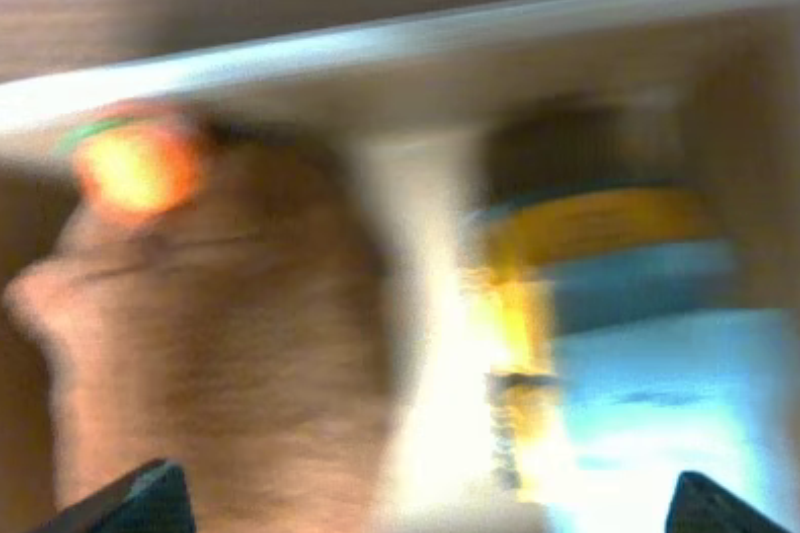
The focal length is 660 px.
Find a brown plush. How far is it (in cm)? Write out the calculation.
Position in the image: (203, 313)
Opposite edges: (56, 434), (386, 351)
Apparent size = sqrt((386 - 56)**2 + (434 - 351)**2) = 340 px
Physical size ~ 6.8 cm
Distance from the camera = focal length * physical size / apparent size = 660 * 6.8 / 340 = 13.2 cm
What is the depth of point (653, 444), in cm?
14.7
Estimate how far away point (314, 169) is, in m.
0.150
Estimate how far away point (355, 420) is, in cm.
14.2
